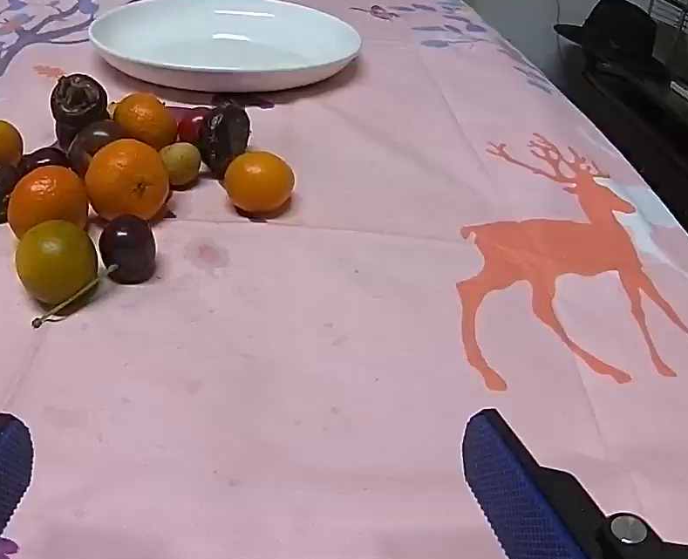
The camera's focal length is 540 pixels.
Operator: Estimate how far from the lens point (423, 541) is. Reply in plain English.
Robot: Somewhere near 16.6 cm.
Operator: Does the camera see point (405, 439) from a shorter distance than point (571, 366)? Answer yes or no.
Robot: Yes
Operator: distance camera point (400, 461)
Reply in plain English.
Robot: About 19.0 cm from the camera.
Operator: how far is point (400, 461) from point (468, 390) in real life
Reply in plain English.
Robot: Around 5.0 cm, point to point.
